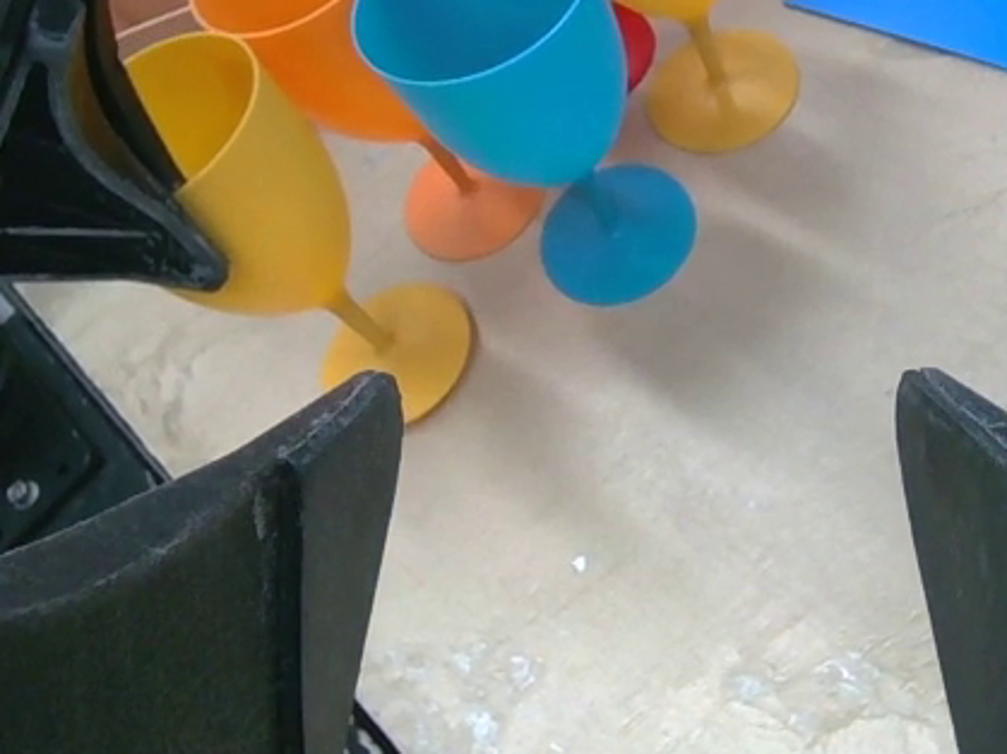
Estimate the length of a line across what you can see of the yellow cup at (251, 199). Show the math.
Real size ≈ 10.2 cm
Edge pixels: (213, 35), (278, 314)
Size in the image = sqrt((278 - 213)^2 + (314 - 35)^2) = 286 px
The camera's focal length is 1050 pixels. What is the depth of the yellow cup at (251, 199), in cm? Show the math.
Depth = focal length * real size / size in the image = 1050 * 10.2 / 286 = 37.4 cm
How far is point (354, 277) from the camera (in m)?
0.52
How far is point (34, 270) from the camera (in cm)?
30.8
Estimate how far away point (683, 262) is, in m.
0.47
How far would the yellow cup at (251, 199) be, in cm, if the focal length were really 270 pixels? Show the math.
Depth = focal length * real size / size in the image = 270 * 10.2 / 286 = 9.6 cm
